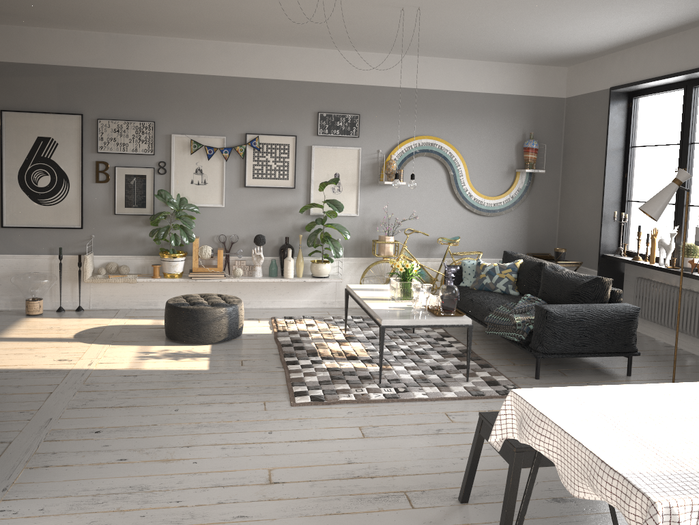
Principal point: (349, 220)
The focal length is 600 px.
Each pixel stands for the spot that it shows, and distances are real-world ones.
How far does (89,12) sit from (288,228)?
9.83 ft

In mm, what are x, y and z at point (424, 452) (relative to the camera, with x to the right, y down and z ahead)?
(433, 1328, 3467)

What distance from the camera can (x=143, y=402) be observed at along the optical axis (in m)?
4.05

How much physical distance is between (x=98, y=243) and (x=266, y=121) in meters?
2.29

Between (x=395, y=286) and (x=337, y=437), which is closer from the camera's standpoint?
(x=337, y=437)

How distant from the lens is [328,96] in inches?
275

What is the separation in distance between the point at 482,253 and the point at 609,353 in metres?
2.51

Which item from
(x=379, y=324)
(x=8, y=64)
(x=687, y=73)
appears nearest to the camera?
(x=379, y=324)

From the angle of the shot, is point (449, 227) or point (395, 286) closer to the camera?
point (395, 286)

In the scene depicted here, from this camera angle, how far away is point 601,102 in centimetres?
680

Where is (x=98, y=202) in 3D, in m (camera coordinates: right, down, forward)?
(-2.74, -0.21, 6.60)

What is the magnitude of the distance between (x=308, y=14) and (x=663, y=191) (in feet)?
10.8

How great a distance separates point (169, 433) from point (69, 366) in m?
1.59

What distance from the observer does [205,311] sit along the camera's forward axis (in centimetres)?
540

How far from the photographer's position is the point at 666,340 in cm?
609

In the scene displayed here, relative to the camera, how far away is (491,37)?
607 centimetres

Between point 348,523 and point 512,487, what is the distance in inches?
29.9

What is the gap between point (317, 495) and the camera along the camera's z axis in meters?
2.97

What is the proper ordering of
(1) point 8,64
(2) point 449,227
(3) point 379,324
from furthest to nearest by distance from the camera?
(2) point 449,227 > (1) point 8,64 > (3) point 379,324

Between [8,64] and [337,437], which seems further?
[8,64]

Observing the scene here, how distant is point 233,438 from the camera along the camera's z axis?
140 inches

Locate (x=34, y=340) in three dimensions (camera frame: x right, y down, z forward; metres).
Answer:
(-2.81, 1.07, 5.39)

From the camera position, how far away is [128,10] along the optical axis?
5.53 m
